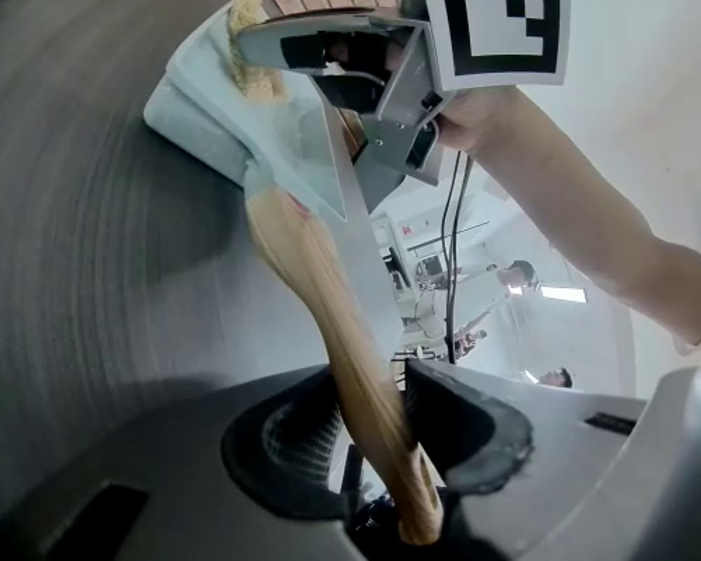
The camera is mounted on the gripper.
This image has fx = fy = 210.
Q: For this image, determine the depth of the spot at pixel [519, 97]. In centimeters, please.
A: 8.1 cm
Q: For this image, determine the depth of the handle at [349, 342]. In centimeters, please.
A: 8.5 cm
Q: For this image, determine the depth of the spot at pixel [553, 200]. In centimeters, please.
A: 11.2 cm
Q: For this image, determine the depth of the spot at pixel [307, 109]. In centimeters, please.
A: 21.1 cm
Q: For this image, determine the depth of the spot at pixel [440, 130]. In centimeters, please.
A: 11.9 cm
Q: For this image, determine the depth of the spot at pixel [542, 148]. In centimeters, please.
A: 9.3 cm
